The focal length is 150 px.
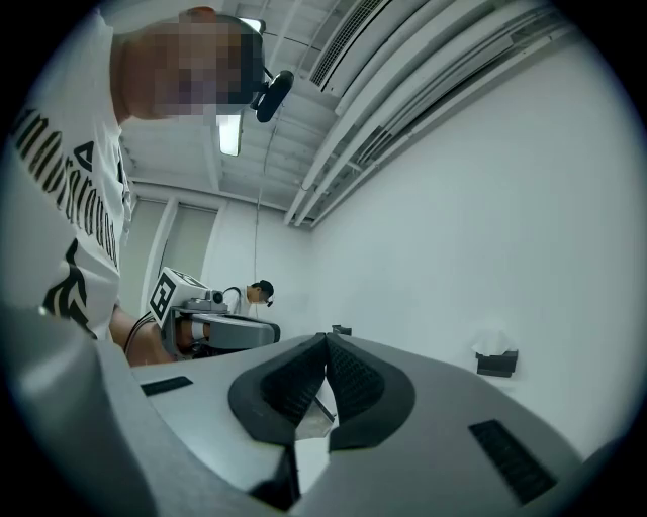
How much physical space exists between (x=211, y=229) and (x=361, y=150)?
2.297m

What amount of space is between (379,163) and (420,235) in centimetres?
78.5

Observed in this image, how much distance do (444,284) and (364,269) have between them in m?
0.670

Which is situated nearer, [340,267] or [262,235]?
[340,267]

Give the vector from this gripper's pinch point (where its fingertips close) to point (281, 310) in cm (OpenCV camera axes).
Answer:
(-62.1, 69.5, 196.8)

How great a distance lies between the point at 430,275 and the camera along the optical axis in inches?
29.52

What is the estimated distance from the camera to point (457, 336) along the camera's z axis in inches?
21.13

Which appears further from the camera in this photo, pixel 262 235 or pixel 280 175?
pixel 262 235

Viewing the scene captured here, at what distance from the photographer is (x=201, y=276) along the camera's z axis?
172.0cm

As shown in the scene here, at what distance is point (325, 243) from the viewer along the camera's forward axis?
6.867 ft

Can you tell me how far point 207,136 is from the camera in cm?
106.0

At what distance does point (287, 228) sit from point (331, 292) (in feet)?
4.578

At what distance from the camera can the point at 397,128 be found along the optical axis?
930 millimetres

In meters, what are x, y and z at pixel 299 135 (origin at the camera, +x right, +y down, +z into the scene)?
(-0.270, -1.291, 1.338)

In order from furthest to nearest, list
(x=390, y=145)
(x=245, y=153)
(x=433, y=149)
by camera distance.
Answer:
(x=245, y=153) → (x=390, y=145) → (x=433, y=149)

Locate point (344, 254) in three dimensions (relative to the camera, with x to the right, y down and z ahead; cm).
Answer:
(19.9, -3.6, 159.9)

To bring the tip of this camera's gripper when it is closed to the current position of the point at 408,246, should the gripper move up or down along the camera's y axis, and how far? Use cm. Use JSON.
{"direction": "up", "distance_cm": 12.7}

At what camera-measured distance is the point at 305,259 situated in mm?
2489

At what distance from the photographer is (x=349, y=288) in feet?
4.637

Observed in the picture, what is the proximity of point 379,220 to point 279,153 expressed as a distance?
1402 millimetres

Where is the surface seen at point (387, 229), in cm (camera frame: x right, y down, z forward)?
(47.6, -22.0, 110.9)

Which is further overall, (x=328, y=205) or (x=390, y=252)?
(x=328, y=205)

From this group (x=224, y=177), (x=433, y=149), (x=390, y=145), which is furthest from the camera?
(x=224, y=177)

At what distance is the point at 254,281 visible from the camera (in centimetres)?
204.3

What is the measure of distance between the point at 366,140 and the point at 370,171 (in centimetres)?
31.2

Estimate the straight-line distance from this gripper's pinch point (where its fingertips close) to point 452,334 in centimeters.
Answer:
83.0

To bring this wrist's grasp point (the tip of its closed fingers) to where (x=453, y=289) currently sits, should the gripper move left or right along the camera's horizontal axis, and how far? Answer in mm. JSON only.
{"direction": "right", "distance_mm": 640}
